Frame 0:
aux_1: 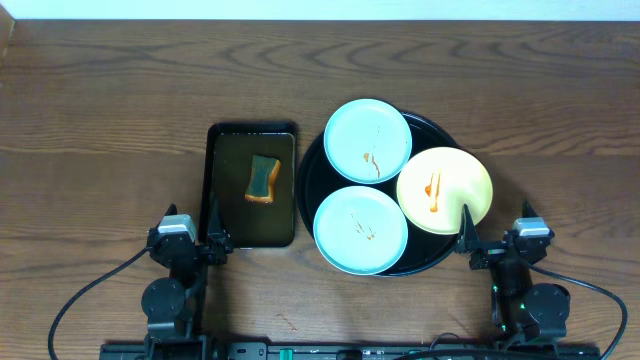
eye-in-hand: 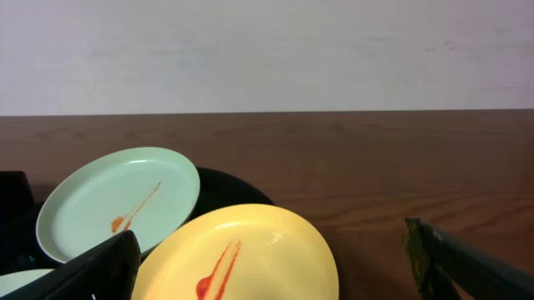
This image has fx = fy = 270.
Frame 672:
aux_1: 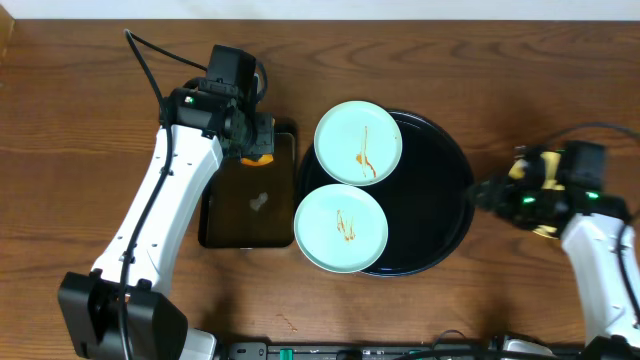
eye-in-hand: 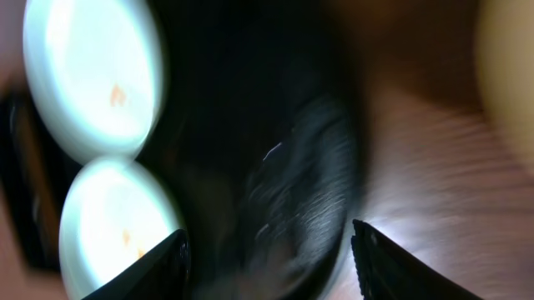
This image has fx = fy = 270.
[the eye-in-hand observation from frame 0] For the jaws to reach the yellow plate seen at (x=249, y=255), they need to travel 0.6 inches to the left, 5.3 inches down and 5.0 inches forward.
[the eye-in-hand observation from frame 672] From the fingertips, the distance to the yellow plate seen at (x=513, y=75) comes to 5.7 inches.
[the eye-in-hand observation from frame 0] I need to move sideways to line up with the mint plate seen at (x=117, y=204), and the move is 7.3 inches to the left.
